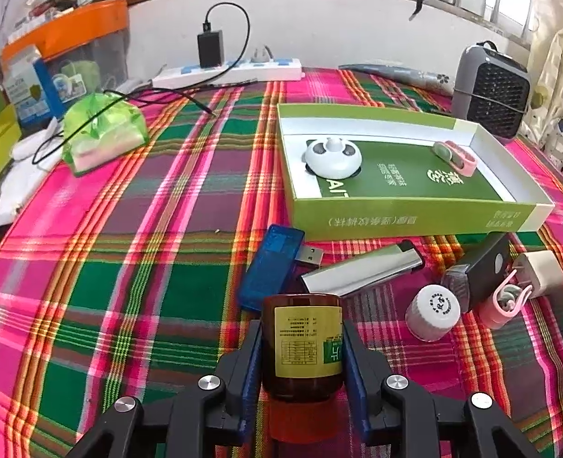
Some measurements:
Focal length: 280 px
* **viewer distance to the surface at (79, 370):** 11.5 cm.
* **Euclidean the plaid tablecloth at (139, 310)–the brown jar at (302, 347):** 10.5 cm.
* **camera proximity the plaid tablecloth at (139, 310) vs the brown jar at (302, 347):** The brown jar.
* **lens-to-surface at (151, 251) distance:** 17.4 cm.
